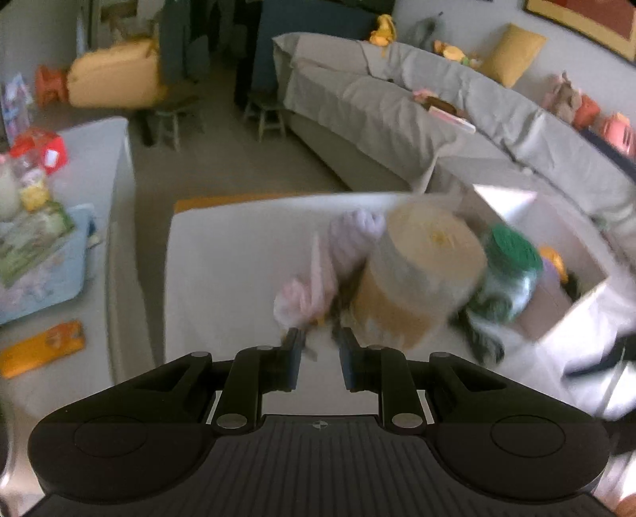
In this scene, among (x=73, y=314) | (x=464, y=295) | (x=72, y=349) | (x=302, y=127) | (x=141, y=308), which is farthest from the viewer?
(x=302, y=127)

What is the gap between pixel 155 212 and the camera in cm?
103.9

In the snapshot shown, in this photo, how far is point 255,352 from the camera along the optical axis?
95 mm

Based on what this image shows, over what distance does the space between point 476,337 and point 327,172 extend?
4.218 feet

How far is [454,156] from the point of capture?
2.751 ft

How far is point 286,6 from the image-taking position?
126.4cm

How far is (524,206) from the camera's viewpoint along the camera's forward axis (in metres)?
0.400

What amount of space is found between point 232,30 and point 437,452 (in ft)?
6.396

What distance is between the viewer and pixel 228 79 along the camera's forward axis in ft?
6.883

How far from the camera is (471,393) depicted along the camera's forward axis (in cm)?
6.3

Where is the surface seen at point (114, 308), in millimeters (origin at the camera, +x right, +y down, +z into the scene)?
(-282, 63, 338)

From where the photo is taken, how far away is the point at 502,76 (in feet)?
3.357

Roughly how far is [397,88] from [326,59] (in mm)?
454

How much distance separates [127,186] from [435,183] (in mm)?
880

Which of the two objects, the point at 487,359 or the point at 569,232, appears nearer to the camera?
the point at 487,359

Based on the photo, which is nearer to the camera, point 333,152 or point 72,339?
point 72,339

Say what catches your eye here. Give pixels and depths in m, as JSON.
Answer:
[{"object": "grey sofa", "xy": [437, 115], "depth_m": 1.063}, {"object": "tan-lidded jar", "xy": [417, 275], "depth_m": 0.158}, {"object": "white table", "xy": [222, 271], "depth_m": 0.254}, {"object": "side table", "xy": [95, 167], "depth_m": 0.527}]

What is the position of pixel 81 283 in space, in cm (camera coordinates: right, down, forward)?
(-31.5, 2.8, 30.1)
